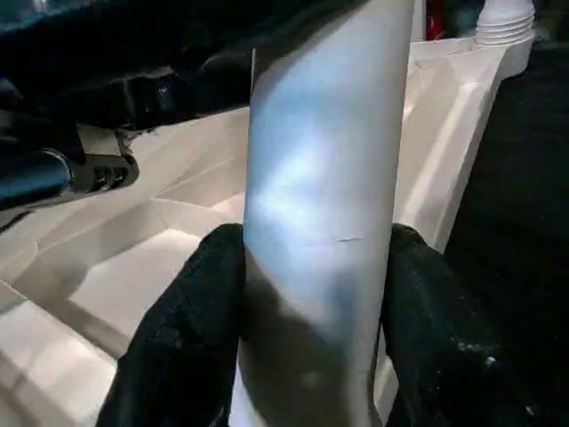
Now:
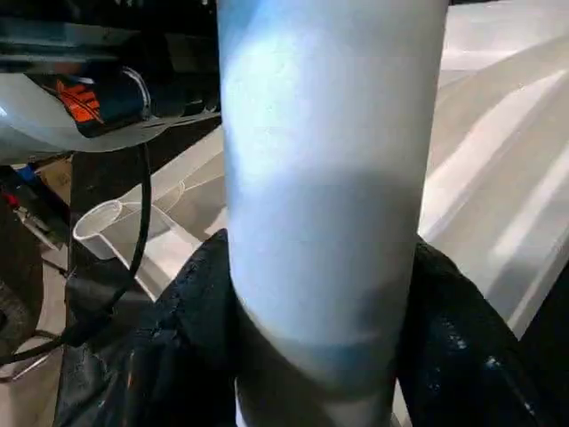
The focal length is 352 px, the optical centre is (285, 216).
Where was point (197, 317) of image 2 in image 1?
on the gripper
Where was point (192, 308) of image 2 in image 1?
on the gripper
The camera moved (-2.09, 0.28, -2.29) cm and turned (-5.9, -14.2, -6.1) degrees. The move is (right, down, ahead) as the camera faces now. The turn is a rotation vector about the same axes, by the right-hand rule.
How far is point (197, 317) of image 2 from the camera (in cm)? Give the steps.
Same point in image 1: it moves with the camera, so can't triangulate
Depth: about 6.8 cm
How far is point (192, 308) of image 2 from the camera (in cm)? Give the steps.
Same point in image 1: it moves with the camera, so can't triangulate
Depth: about 7.0 cm
